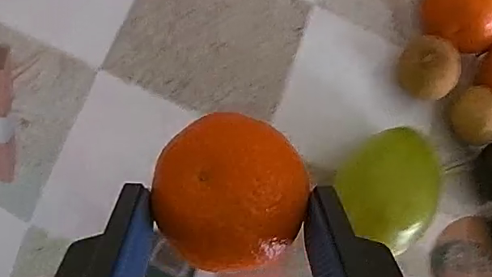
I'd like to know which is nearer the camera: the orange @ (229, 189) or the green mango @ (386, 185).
the orange
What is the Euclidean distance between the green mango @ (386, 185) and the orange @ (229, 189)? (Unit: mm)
71 millimeters
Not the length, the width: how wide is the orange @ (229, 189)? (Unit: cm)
3.6 centimeters
